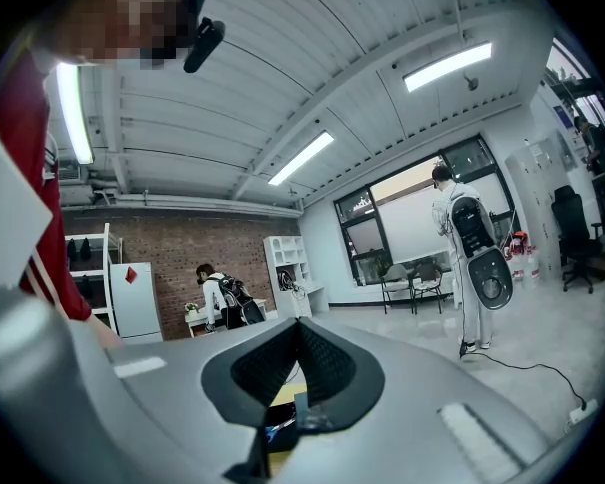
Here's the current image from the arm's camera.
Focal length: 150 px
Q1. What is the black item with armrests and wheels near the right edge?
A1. It is an office chair.

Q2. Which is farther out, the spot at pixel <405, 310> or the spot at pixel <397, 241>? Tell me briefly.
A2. The more distant is the spot at pixel <397, 241>.

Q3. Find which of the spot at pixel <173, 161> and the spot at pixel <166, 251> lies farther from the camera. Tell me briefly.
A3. That's the spot at pixel <166, 251>.

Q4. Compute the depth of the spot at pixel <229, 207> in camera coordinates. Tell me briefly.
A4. 262 cm from the camera.

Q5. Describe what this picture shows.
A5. A wide-angle view over a silver and black gripper shows a bright room with a brick wall, windows, chairs and several people, two of them wearing equipment on their backs.

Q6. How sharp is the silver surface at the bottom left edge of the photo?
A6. It is blurry and out of focus.

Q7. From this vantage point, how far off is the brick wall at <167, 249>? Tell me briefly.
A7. Around 195 cm.

